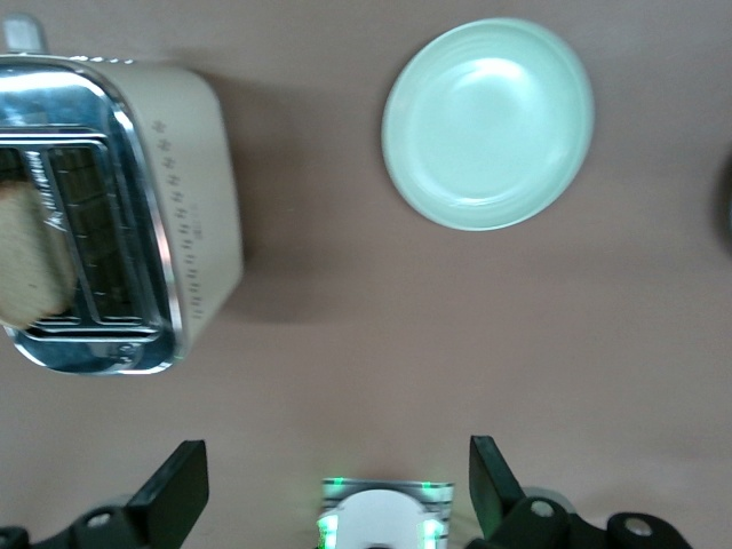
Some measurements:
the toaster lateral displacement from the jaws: 16.1 cm left.
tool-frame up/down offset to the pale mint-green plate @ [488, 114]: 20.2 cm up.
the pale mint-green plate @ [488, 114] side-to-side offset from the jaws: 13.0 cm right.
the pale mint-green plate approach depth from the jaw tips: 29.9 cm.
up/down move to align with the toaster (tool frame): 14.4 cm up.
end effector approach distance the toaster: 14.5 cm.
